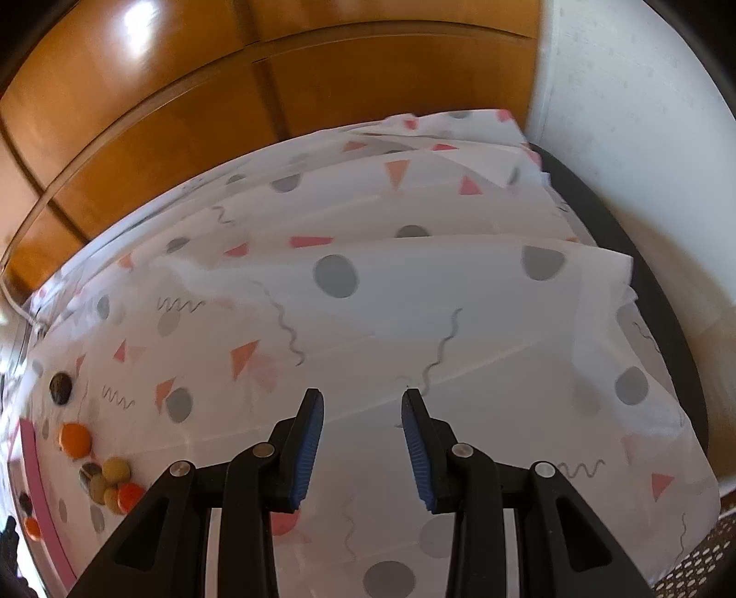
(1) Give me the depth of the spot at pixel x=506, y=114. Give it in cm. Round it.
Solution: Looks like 20 cm.
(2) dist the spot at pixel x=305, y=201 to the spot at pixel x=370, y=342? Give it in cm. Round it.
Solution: Straight line: 14 cm.
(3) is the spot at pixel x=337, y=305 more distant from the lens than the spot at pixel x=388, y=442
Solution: Yes.
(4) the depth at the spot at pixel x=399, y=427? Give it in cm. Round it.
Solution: It's 16 cm away.
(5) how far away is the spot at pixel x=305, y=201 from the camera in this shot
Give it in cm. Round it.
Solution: Estimated at 24 cm.
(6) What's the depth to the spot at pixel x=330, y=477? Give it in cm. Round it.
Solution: About 15 cm from the camera.
